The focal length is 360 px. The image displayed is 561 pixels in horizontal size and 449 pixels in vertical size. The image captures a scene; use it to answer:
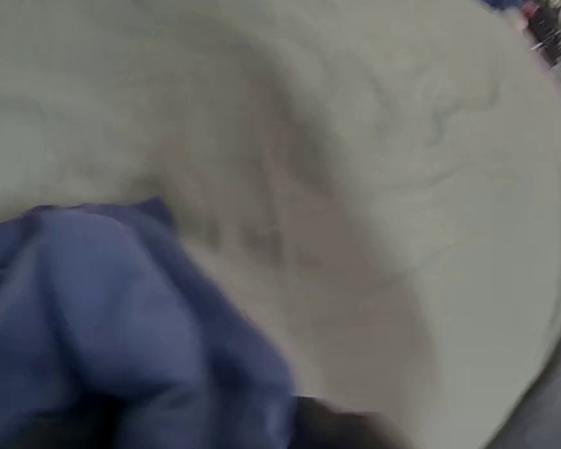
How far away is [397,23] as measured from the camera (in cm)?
31.4

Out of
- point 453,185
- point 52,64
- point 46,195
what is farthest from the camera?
point 453,185

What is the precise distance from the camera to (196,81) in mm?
191

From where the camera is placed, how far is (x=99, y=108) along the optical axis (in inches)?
6.37

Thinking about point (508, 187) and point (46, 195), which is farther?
point (508, 187)

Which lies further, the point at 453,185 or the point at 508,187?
the point at 508,187

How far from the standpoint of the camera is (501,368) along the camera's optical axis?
22.5 centimetres

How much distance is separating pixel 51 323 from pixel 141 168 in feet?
0.28

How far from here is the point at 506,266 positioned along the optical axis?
0.851 ft

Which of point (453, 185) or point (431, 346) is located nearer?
point (431, 346)

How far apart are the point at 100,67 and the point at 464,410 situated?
11.82 inches

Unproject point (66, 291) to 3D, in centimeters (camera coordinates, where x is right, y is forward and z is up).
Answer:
(-6.8, 10.1, -2.1)

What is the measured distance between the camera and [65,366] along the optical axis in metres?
0.10

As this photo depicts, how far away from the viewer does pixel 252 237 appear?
0.567ft

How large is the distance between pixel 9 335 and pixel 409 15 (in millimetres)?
422

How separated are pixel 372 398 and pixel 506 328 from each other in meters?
0.14

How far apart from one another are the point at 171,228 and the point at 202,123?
0.204 ft

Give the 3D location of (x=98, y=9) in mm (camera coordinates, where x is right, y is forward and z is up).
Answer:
(-107, 185, 139)

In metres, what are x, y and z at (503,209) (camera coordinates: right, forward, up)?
(0.192, 0.280, 0.015)

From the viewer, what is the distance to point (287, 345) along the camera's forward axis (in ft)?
0.54

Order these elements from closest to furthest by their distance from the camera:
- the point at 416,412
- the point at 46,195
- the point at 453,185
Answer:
1. the point at 46,195
2. the point at 416,412
3. the point at 453,185

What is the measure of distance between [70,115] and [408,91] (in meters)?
0.24

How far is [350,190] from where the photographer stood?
0.21 m
